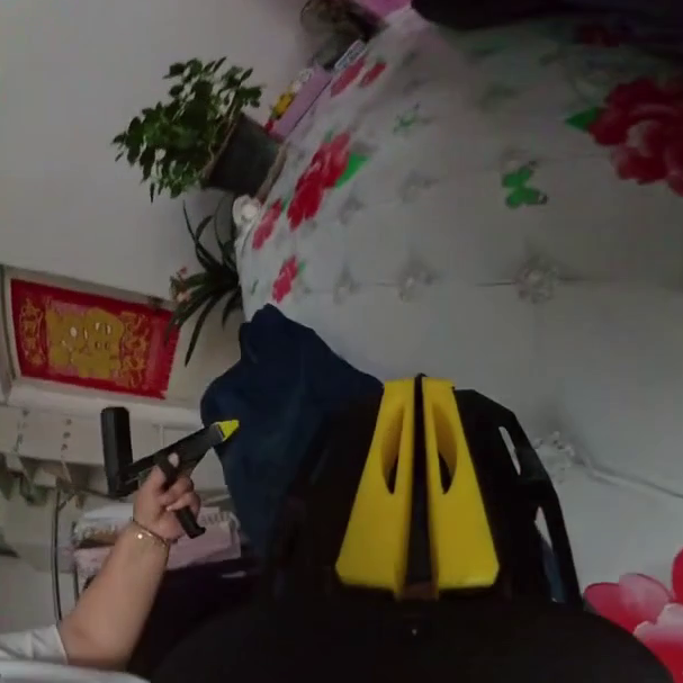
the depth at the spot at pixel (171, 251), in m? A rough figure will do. 1.27 m
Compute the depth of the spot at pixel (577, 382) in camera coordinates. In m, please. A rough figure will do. 0.15 m
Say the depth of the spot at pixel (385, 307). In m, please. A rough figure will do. 0.31 m
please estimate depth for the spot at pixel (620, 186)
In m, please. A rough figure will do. 0.15 m
